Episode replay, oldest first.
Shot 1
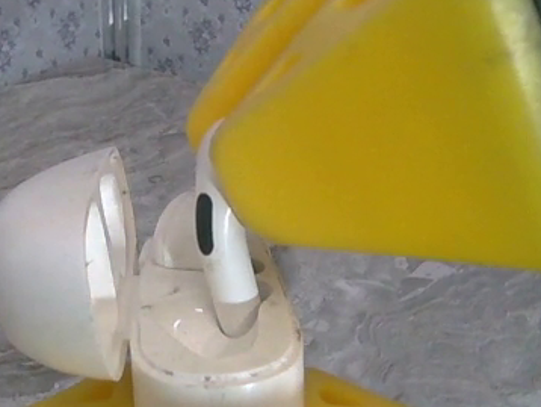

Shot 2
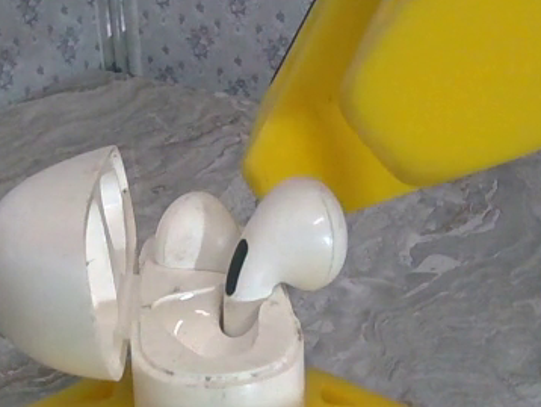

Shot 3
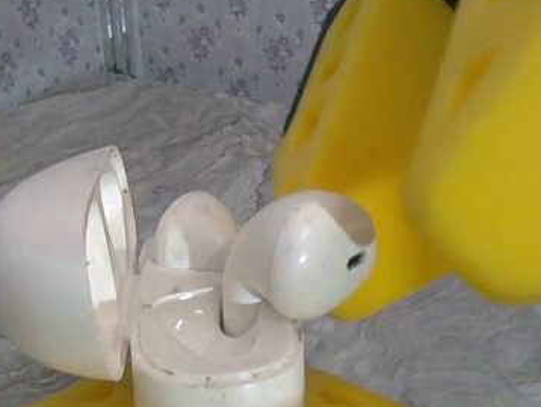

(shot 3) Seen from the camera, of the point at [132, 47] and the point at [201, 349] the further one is the point at [132, 47].
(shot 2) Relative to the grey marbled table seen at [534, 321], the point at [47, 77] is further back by 353 mm.
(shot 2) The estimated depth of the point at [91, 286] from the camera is 63 mm.
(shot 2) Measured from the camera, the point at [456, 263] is 439 mm away.
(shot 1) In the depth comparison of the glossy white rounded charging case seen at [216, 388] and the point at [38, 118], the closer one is the glossy white rounded charging case seen at [216, 388].
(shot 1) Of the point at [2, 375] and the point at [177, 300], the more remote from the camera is the point at [2, 375].
